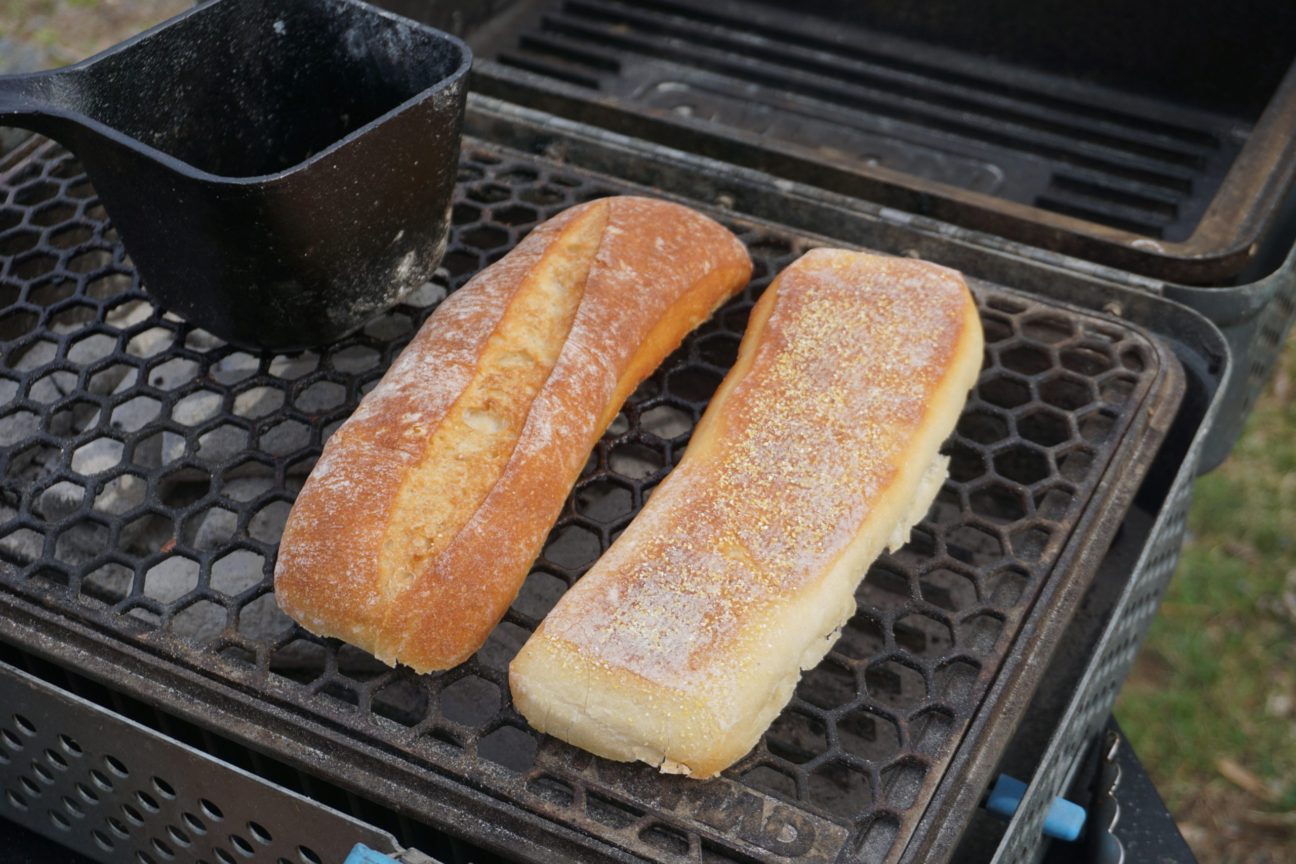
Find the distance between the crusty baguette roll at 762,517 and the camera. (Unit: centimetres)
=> 53.5
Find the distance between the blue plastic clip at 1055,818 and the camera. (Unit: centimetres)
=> 55.4
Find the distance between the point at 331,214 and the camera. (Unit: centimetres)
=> 55.5
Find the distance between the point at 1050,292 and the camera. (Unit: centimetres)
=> 65.1
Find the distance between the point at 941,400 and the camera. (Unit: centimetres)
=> 57.5
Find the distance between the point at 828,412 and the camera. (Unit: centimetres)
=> 56.6
